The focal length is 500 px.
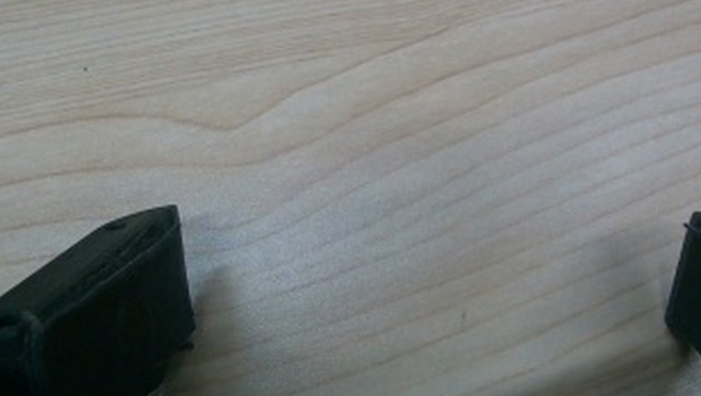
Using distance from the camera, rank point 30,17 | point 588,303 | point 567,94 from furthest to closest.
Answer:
point 30,17, point 567,94, point 588,303

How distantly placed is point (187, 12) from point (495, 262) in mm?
103

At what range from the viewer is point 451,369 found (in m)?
0.092

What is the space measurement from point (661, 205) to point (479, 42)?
5.9 cm

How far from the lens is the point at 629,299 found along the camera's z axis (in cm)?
9.5

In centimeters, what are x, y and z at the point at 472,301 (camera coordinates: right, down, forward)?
(2.5, 2.1, 9.8)

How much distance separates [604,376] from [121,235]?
0.290ft

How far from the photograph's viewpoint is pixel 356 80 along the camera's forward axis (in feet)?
0.403

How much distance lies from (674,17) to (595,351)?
0.093 metres

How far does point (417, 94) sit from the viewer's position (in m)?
0.120

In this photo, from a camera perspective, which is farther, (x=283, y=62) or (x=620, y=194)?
(x=283, y=62)

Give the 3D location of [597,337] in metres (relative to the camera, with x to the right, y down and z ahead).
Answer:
(0.048, 0.027, 0.093)

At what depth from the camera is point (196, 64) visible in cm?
12.8

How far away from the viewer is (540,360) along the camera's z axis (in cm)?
9.2

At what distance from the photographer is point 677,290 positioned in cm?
8.7

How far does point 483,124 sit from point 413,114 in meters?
0.017

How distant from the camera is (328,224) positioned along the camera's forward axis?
10.7 centimetres

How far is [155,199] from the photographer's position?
113mm

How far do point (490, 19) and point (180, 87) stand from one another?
0.266ft

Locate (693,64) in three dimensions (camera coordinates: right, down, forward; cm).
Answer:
(8.6, -3.3, 11.8)

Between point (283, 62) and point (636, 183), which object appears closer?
point (636, 183)

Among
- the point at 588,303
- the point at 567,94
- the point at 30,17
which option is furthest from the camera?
the point at 30,17

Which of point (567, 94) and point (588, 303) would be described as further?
point (567, 94)
